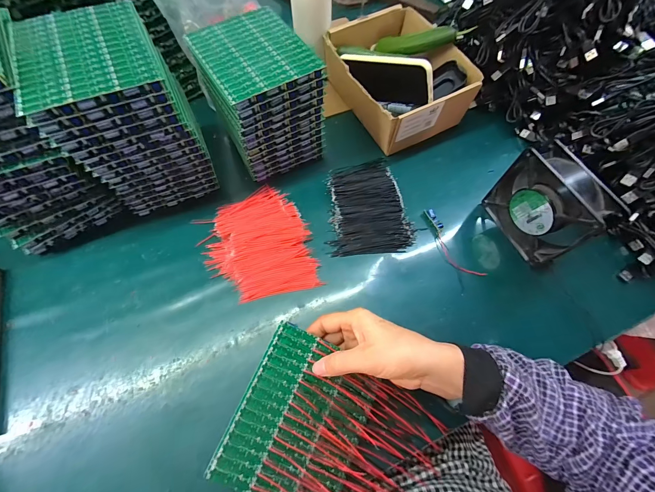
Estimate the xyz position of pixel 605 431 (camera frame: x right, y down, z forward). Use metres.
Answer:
(0.251, 0.167, 0.260)

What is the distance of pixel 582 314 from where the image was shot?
377 millimetres

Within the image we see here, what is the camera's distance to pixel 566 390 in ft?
0.911

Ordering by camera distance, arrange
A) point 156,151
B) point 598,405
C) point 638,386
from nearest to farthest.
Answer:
point 598,405, point 156,151, point 638,386

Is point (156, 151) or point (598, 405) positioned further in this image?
point (156, 151)

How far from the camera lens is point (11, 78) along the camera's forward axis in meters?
0.268

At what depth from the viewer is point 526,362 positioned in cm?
29.0

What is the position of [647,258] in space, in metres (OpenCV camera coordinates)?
(0.420, 0.016, 0.379)

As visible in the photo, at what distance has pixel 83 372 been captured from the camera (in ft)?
1.098

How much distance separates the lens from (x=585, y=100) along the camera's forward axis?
457 millimetres

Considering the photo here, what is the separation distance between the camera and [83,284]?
38.0 cm

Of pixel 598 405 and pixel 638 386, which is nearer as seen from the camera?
pixel 598 405

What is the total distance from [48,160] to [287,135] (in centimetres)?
27.2

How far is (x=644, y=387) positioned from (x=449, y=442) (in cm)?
108.4

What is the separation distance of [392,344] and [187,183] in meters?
0.349

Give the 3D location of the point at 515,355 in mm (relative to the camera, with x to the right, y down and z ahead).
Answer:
(196, 114, 301)

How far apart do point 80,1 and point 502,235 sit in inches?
25.77

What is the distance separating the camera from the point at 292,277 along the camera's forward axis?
1.276ft

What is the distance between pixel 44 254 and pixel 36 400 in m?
0.188

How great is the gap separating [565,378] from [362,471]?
0.729 feet

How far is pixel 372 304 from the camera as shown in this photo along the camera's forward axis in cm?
37.8

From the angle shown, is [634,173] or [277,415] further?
[634,173]

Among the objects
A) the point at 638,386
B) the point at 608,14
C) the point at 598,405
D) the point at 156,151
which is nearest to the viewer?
the point at 598,405
